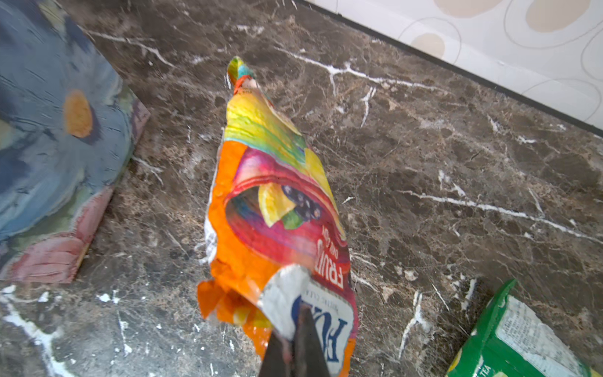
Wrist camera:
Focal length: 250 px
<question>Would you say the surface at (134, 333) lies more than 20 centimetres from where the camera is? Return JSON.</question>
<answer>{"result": true}</answer>
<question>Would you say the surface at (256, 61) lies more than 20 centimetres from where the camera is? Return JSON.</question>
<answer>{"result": true}</answer>
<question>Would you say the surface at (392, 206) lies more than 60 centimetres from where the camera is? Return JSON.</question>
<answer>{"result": false}</answer>
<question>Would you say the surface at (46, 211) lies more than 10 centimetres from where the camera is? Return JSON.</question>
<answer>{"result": true}</answer>
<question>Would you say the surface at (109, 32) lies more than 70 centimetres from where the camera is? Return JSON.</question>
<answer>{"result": false}</answer>
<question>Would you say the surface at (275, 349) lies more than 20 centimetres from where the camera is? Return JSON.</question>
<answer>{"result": false}</answer>
